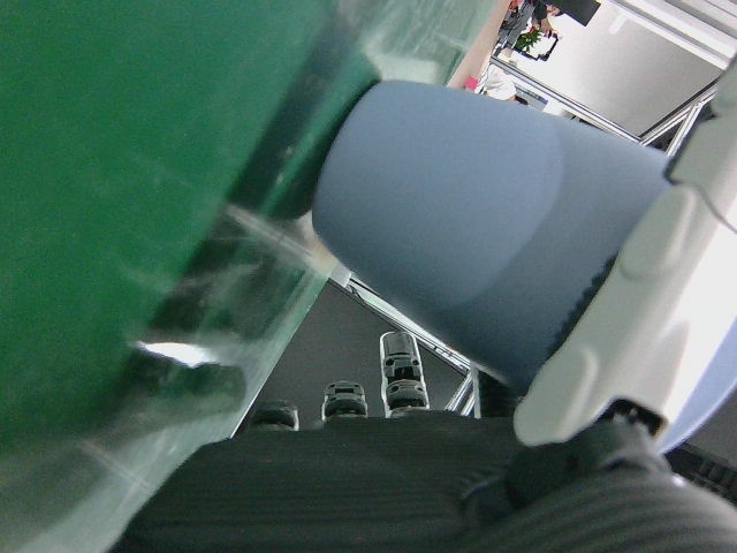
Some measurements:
- Which is nearer to the camera, would you say: the cup located at (462, 218) or pixel (81, 241)?
= pixel (81, 241)
- Pixel (158, 65) closer than 2 inches to the lens? Write 1 for yes and 0 for no.
= 0
- Estimate the true distance between the cup located at (462, 218) and pixel (427, 537). Use inches. Digits only.
= 2.9
- From this vantage point, how far off is pixel (182, 442)? Use inches. Digits only.
= 7.2
- Estimate the camera's range to pixel (314, 139). Use inches. Digits only.
= 5.1
- depth check: pixel (577, 129) beyond pixel (242, 133)? Write 1 for yes and 0 for no.
= 1
